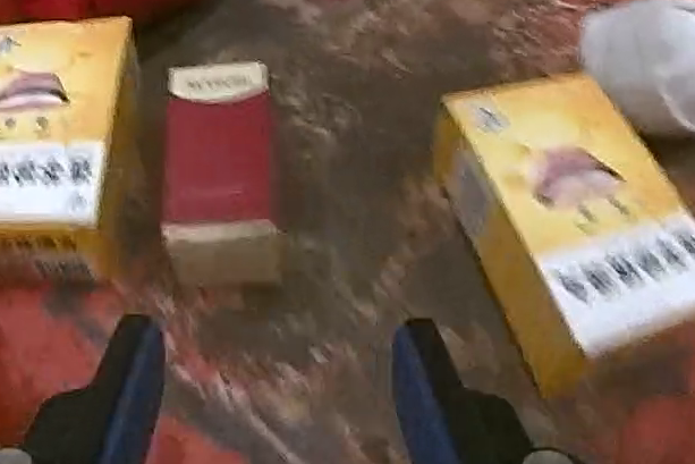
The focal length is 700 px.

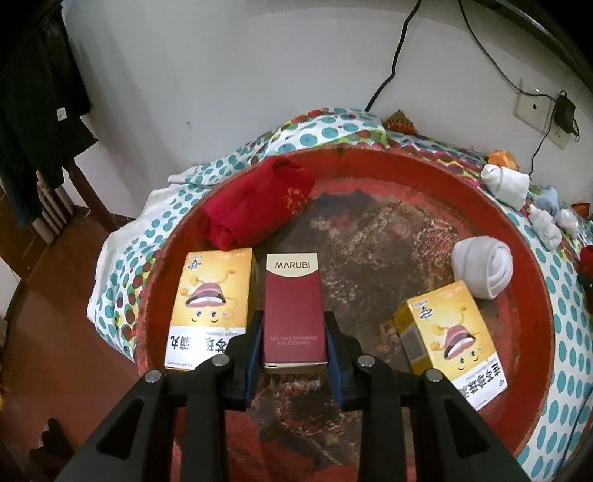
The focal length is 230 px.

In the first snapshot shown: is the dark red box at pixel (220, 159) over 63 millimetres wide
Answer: No
